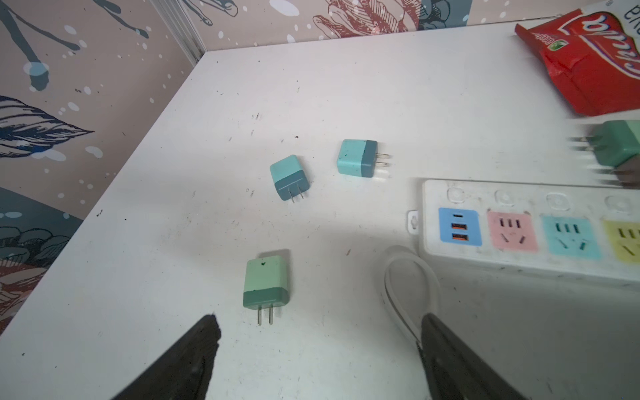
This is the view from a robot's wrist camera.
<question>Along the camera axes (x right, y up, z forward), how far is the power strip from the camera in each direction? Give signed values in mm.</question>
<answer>(211, -28, 193)</answer>
